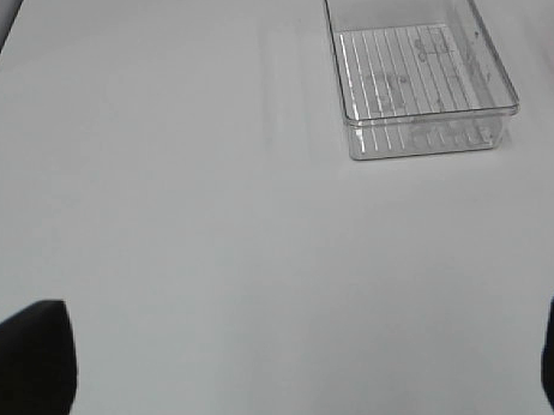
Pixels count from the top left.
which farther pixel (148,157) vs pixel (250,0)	pixel (250,0)
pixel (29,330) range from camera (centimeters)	11
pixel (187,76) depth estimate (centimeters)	55
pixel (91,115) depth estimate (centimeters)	53
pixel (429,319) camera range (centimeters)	39
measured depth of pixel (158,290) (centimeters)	42
